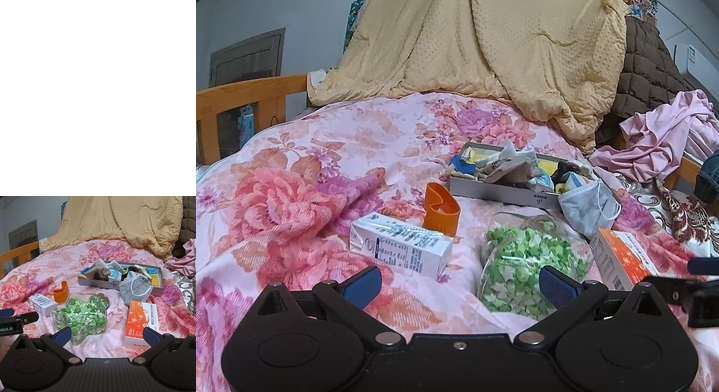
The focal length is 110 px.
what is distance between the yellow quilt at x=121, y=221 and the surface at x=108, y=307
Report lengths in cm. No need to be exact. Return JSON.

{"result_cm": 78}

Compute the depth of the yellow quilt at x=121, y=221 in camera coordinates. Report lengths in cm. No need to be exact. Return JSON.

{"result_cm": 76}

The shallow grey tray at x=100, y=283 — depth in cm? No need to be exact. Return JSON.

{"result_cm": 44}

